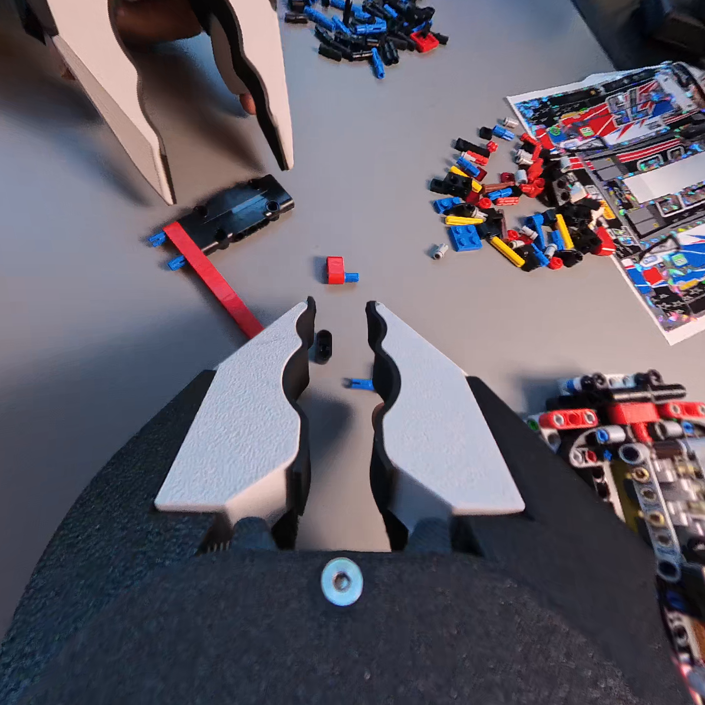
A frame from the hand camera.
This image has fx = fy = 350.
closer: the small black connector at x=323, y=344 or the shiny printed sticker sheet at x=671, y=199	the small black connector
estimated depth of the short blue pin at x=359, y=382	16.6 cm
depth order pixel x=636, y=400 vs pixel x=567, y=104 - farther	pixel x=567, y=104
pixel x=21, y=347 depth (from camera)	14.3 cm
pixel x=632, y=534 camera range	16.0 cm
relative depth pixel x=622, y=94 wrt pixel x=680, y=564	14.2 cm
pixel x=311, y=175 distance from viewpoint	20.0 cm
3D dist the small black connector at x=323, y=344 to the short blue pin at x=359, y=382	2.5 cm
